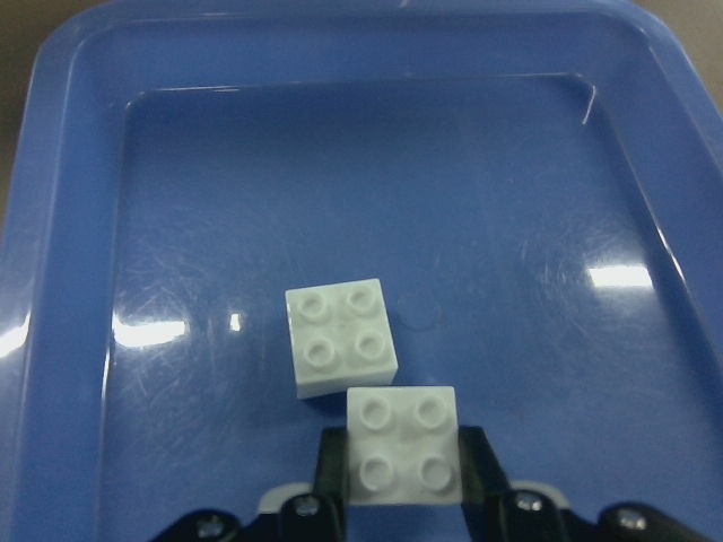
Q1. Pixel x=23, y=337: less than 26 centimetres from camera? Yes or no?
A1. yes

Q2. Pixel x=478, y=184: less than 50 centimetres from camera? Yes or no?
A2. yes

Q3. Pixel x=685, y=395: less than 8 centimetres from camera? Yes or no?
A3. no

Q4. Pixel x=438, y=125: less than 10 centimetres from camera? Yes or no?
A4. no

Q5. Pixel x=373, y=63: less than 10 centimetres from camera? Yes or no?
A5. no

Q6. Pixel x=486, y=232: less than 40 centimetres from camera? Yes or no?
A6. yes

